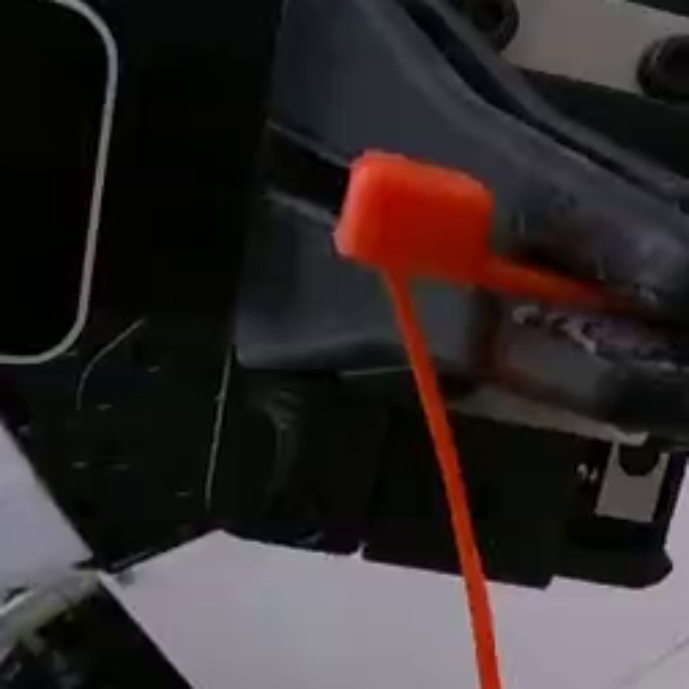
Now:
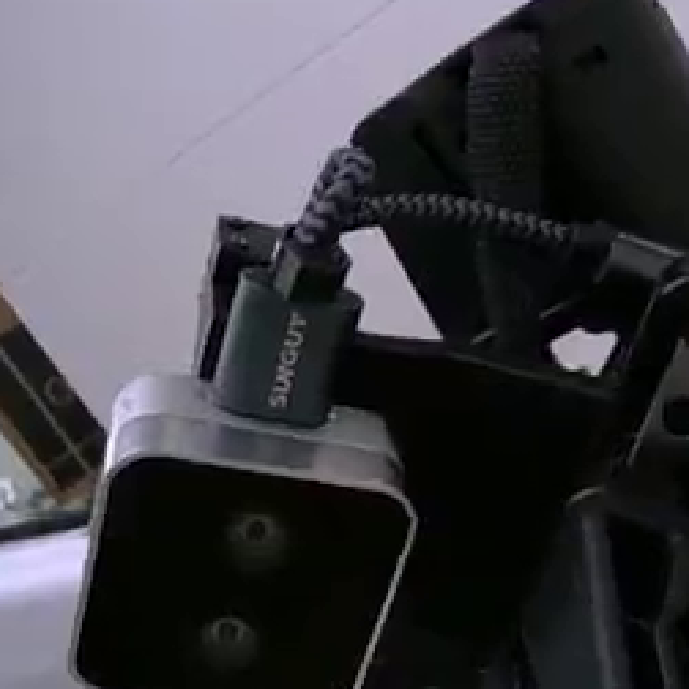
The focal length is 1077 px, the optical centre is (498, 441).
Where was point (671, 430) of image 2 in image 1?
moved
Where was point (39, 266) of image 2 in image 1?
out of view
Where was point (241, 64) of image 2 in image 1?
hidden
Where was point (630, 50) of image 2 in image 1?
moved
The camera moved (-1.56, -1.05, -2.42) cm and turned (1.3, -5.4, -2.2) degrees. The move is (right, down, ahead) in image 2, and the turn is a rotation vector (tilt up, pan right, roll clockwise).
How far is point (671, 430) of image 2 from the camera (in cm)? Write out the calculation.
Same point in image 1: it moved, so can't triangulate
Depth by eye ≈ 15.0 cm
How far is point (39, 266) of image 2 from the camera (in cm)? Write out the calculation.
Same point in image 1: out of view, so can't triangulate
Depth by eye ≈ 80.0 cm
